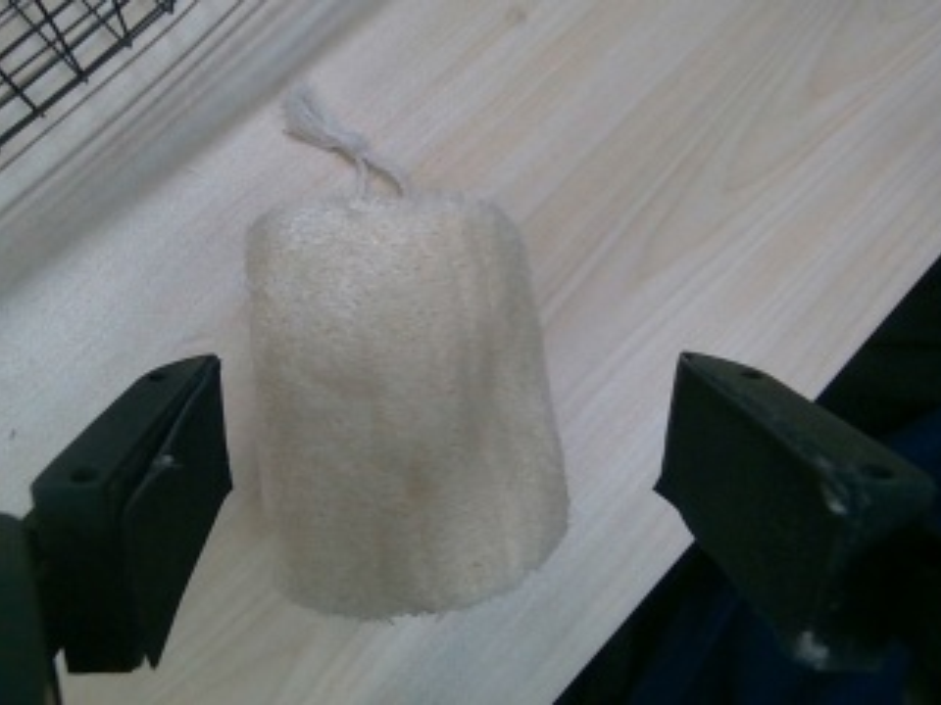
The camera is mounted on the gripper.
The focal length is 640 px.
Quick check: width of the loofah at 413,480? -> That'd be about 5.7 cm.
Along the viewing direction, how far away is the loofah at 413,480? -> It's roughly 11.5 cm from the lens.
